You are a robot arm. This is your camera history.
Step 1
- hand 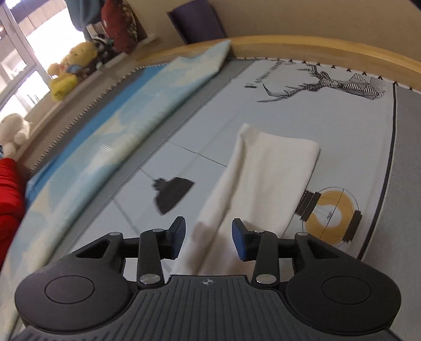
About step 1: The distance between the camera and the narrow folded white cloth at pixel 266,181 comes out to 20.7 cm.
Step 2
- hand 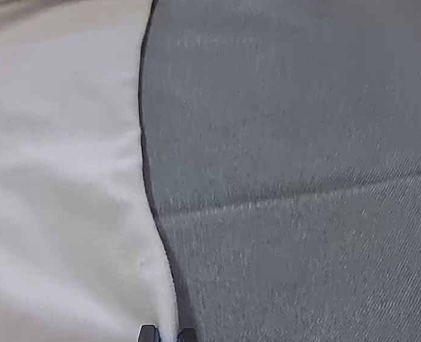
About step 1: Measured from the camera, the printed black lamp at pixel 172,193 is 25.0 cm away.
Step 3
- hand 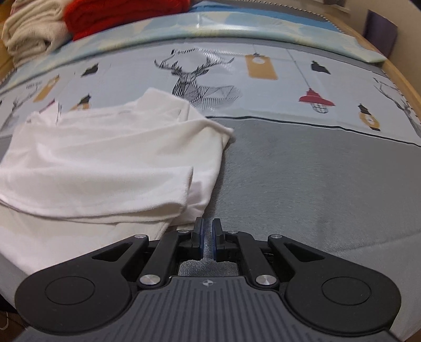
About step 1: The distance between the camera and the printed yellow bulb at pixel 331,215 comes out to 15.4 cm.
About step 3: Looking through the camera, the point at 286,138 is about 26.9 cm away.
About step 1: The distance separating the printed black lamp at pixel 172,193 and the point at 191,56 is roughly 53.8 cm.
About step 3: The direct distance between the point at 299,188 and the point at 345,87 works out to 33.9 cm.
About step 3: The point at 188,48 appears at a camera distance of 43.3 cm.
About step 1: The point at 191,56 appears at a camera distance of 57.5 cm.
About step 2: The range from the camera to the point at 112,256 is 19.0 cm.
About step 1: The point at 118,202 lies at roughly 28.5 cm from the camera.
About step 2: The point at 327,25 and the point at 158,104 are 12.6 cm apart.
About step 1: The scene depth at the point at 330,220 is 15.2 cm.
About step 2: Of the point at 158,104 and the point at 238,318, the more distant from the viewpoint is the point at 158,104.
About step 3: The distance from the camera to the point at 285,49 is 43.4 cm.
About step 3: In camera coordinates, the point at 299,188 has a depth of 22.7 cm.
